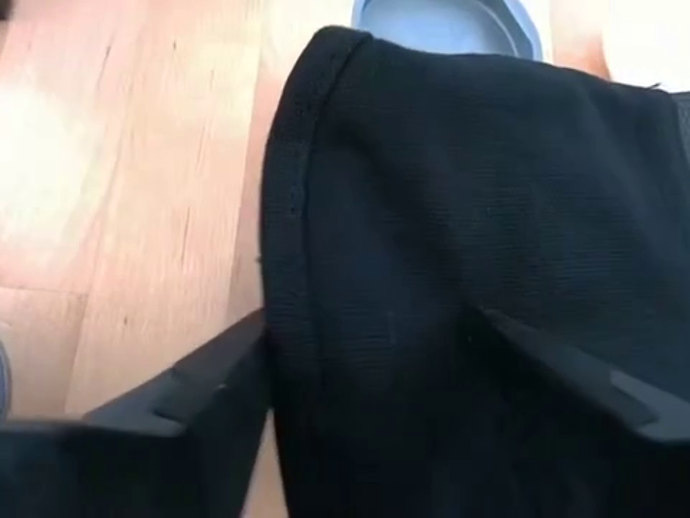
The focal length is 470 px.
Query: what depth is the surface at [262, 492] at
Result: 15.1 centimetres
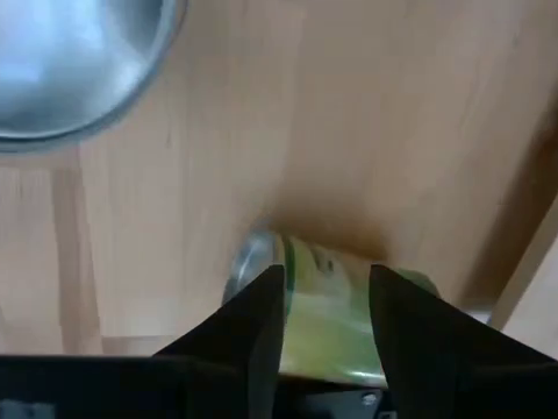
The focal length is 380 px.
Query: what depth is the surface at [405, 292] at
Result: 8.4 centimetres
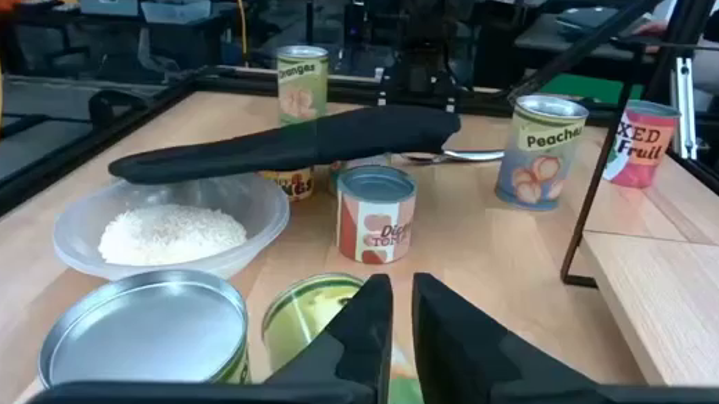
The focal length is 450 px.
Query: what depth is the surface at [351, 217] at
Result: 34.5 centimetres
